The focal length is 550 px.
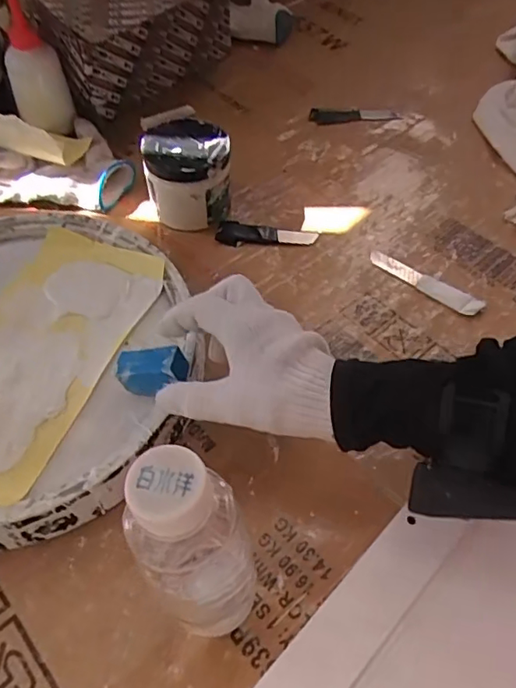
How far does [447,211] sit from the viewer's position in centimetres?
57.9

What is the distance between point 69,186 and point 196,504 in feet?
1.549

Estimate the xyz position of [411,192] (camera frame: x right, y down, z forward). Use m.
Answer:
(0.170, -0.168, 0.609)

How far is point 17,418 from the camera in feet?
1.329

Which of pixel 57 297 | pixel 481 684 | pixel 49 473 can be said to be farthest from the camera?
pixel 57 297

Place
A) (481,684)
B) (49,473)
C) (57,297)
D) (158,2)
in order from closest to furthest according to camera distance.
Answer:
(481,684), (49,473), (57,297), (158,2)

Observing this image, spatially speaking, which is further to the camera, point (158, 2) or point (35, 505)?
point (158, 2)

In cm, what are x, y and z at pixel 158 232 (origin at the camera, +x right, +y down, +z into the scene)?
(-10.4, -11.6, 57.6)

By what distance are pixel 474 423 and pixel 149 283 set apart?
0.298 meters

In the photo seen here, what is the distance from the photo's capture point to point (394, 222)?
573 millimetres

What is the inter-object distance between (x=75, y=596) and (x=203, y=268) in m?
0.300

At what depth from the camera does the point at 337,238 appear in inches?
22.16

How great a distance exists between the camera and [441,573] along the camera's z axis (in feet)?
1.151

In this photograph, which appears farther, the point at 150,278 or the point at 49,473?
the point at 150,278

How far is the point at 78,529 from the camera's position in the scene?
1.253 ft

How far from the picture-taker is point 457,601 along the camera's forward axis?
346 millimetres

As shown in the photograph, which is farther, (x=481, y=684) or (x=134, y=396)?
(x=134, y=396)

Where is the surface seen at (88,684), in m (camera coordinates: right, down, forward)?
(-0.101, 0.203, 0.328)

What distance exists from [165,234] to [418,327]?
0.892ft

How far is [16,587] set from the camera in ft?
1.181

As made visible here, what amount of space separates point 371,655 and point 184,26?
710 millimetres

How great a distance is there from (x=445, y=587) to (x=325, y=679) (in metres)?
0.093

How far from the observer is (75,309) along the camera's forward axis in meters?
0.471
